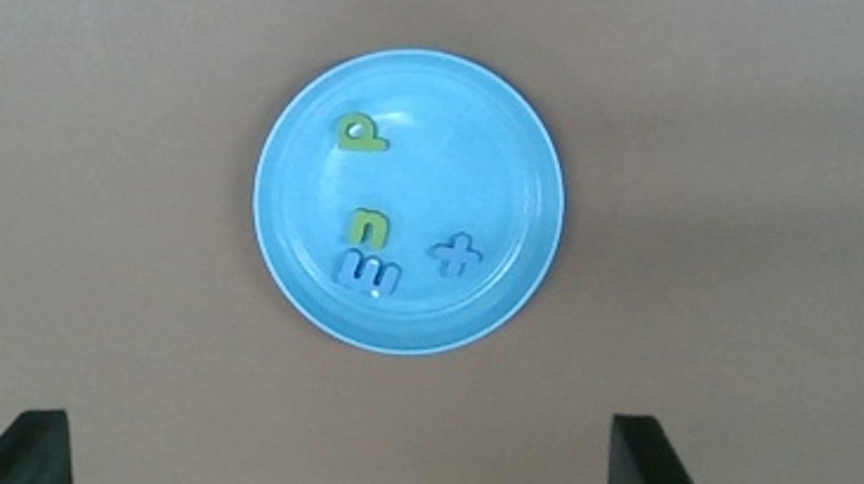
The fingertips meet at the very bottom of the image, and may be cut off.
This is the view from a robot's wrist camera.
Sighting down the gripper, is the blue plate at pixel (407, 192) within 2 inches of that line? True or false?
true
Along the direction of approach, how far does the blue plate lie ahead of the tips? [inches] Number only.
17.5
